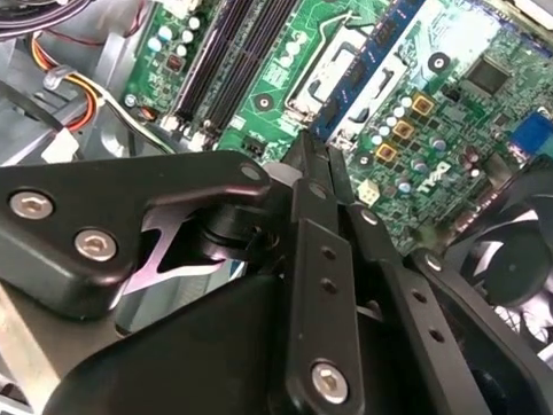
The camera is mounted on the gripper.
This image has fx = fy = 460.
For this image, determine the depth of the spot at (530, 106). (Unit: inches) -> Roughly 10.6 in.
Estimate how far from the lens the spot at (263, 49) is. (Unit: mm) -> Around 259 mm.
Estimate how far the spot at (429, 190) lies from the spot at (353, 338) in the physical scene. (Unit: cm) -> It's about 25.0 cm.
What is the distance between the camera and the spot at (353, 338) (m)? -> That's 0.076 m.
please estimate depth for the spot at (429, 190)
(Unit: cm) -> Close to 30.6 cm.
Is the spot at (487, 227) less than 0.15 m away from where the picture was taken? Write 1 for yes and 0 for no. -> 0
